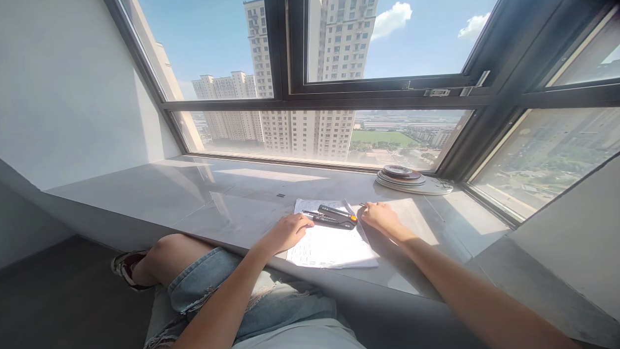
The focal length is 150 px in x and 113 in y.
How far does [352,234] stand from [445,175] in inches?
28.35

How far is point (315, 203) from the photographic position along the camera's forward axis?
576 mm

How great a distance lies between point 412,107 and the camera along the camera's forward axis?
0.690m

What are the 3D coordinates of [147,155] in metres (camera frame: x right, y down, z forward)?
(-1.134, -0.174, 0.991)

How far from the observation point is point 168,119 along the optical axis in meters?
1.008

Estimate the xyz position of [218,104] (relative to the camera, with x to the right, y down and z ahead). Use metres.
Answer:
(-0.546, -0.556, 0.877)

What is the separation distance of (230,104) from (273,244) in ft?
3.246

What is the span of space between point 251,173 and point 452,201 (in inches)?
35.84

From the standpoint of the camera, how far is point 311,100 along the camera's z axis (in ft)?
2.465

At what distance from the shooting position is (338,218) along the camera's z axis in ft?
1.531

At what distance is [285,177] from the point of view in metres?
0.779

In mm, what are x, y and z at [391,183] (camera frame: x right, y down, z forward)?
(370, 55, 732)

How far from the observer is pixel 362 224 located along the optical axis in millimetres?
477

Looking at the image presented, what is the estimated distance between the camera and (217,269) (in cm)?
35.8

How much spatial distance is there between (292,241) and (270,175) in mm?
482

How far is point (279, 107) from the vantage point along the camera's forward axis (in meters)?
0.814
